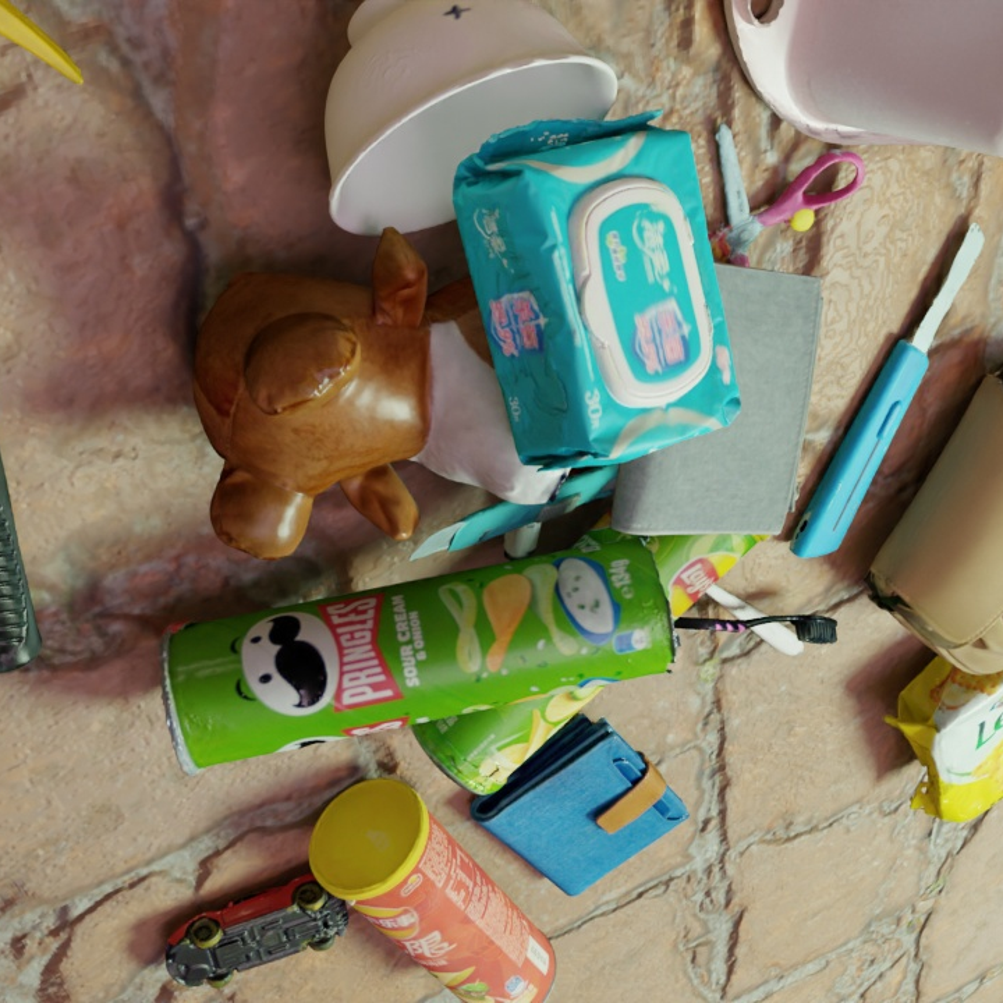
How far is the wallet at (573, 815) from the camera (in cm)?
82.3
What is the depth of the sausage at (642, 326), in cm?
63.6
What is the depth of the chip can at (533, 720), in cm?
69.2
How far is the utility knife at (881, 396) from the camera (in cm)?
74.9
